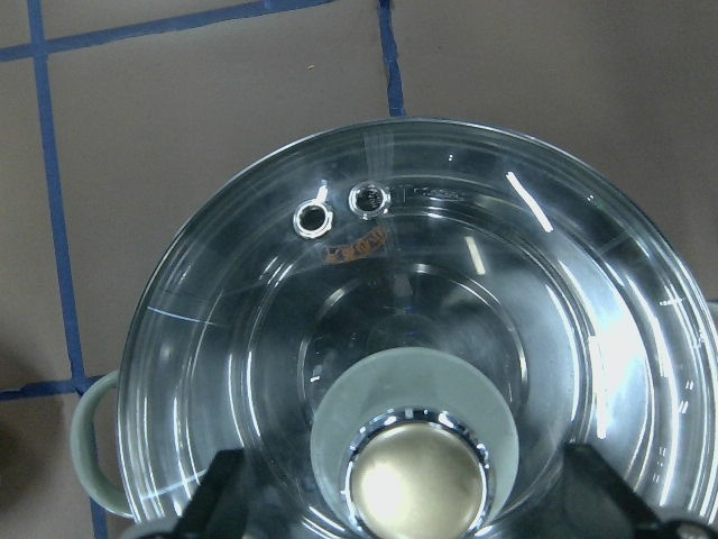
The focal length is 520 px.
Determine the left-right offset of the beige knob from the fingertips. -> right by 0.4 centimetres
